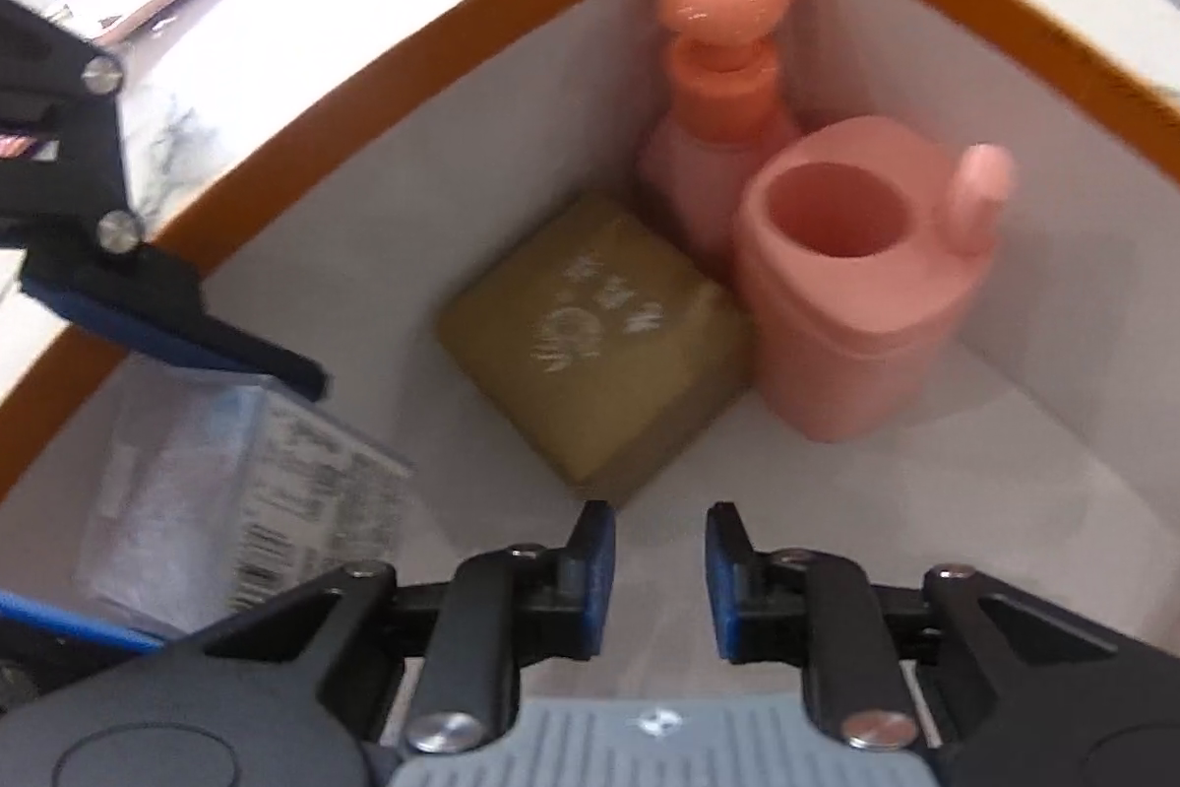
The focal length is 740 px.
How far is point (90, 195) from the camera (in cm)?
8.4
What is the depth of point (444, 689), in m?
0.06
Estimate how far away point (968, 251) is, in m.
0.14
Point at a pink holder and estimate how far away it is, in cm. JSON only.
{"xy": [865, 238], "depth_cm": 16.2}
